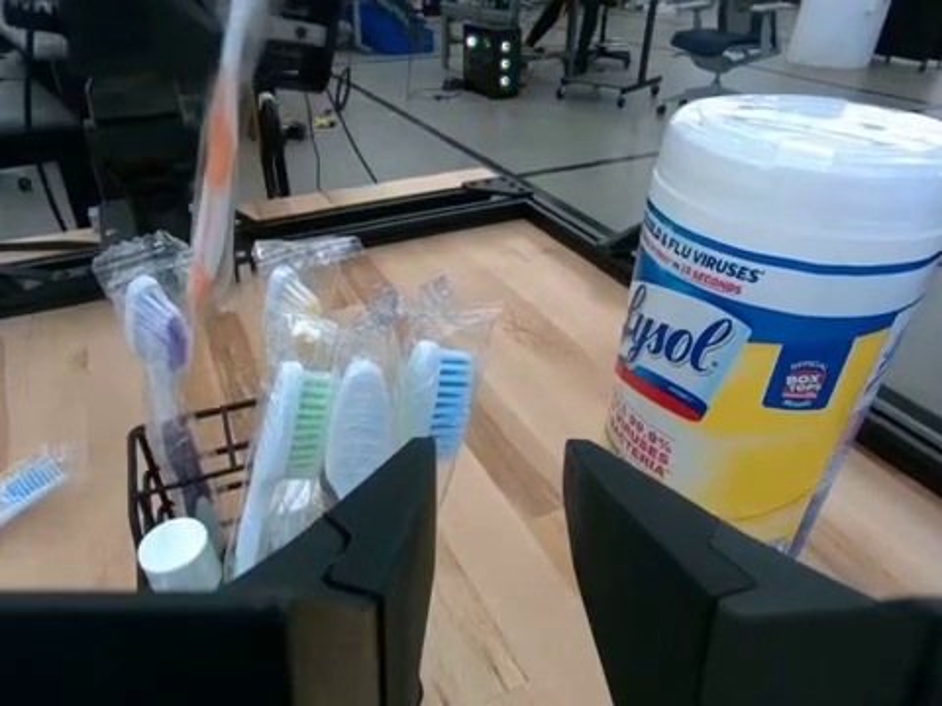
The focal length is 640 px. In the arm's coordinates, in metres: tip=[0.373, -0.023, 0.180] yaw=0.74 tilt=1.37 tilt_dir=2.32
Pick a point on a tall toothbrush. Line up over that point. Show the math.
Tall toothbrush: pixel (157, 332)
Spot straight below the gripper: below the picture
Offset right in the picture ≈ -0.095 m
Offset up in the picture ≈ 0.081 m
Picture right, in the arm's axes = (cos(yaw), sin(yaw)) = (cos(0.74), sin(0.74)) = (0.738, 0.674)
Picture up, in the arm's axes = (-sin(yaw), cos(yaw)) = (-0.674, 0.738)
Move = offset right × picture right + offset up × picture up = -0.095 × (0.738, 0.674) + 0.081 × (-0.674, 0.738) = (-0.125, -0.004) m
Target = tip + move = (0.373, -0.023) + (-0.125, -0.004) = (0.248, -0.027) m
Distance to move = √((-0.125)² + (-0.004)²) = 0.125 m
Lined up already (within 0.02 m)? 0.125 ≥ 0.02, so no
